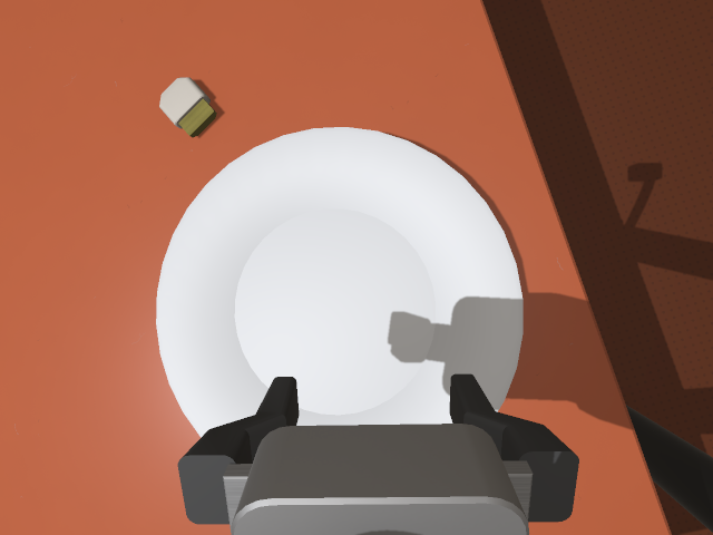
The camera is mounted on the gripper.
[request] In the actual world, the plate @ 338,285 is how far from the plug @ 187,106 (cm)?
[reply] Roughly 15.7 cm.
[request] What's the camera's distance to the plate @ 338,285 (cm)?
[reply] Roughly 27.9 cm.
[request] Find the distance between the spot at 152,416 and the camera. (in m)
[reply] Roughly 0.300 m.
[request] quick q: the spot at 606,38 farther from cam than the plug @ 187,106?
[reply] Yes.
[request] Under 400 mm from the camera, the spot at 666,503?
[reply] No.
